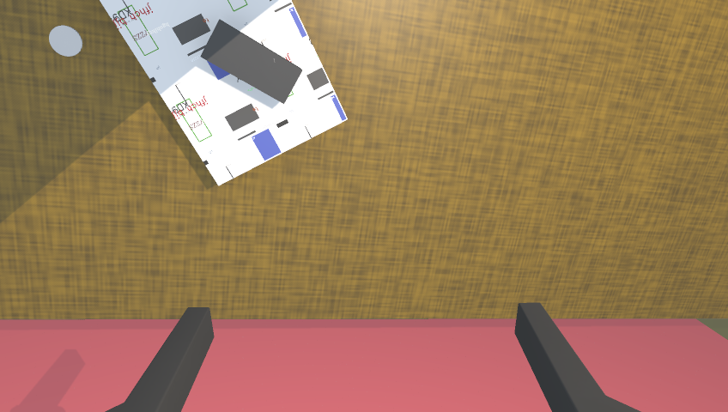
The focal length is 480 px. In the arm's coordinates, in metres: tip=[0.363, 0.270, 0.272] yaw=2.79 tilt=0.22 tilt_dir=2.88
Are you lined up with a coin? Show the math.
Coin: at (65, 40)
Spot straight below the gripper: (285, 121)
Gap right in the image ≈ -0.156 m
Gap up in the image ≈ 0.065 m
Image right, in the arm's axes = (cos(yaw), sin(yaw)) = (cos(2.79), sin(2.79)) = (-0.939, 0.344)
Image up, in the arm's axes = (-sin(yaw), cos(yaw)) = (-0.344, -0.939)
Move = gap right × image right + gap up × image up = -0.156 × (-0.939, 0.344) + 0.065 × (-0.344, -0.939) = (0.124, -0.115) m
Goal = tip + move = (0.363, 0.270) + (0.124, -0.115) = (0.487, 0.155) m
Distance to move = √(0.124² + (-0.115)²) = 0.169 m
Lined up (within 0.02 m)? 0.169 ≥ 0.02, so no
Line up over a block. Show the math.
Block: at (251, 62)
Spot straight below the gripper: (285, 121)
Gap right in the image ≈ -0.022 m
Gap up in the image ≈ 0.049 m
Image right, in the arm's axes = (cos(yaw), sin(yaw)) = (cos(2.79), sin(2.79)) = (-0.939, 0.344)
Image up, in the arm's axes = (-sin(yaw), cos(yaw)) = (-0.344, -0.939)
Move = gap right × image right + gap up × image up = -0.022 × (-0.939, 0.344) + 0.049 × (-0.344, -0.939) = (0.004, -0.054) m
Goal = tip + move = (0.363, 0.270) + (0.004, -0.054) = (0.367, 0.216) m
Distance to move = √(0.004² + (-0.054)²) = 0.054 m
Lined up before the move (within 0.02 m)? 0.054 ≥ 0.02, so no
